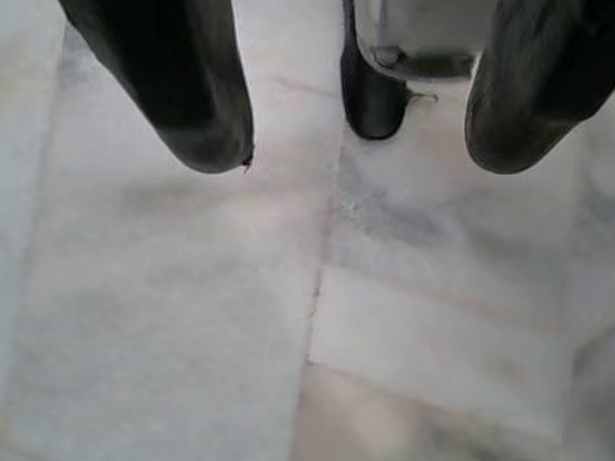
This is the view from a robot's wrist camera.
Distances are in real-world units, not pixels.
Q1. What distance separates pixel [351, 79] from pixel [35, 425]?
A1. 53.7 centimetres

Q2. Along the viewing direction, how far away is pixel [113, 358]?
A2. 64.9 centimetres

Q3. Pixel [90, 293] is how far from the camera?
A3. 64.9 centimetres

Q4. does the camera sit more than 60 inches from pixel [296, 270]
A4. no

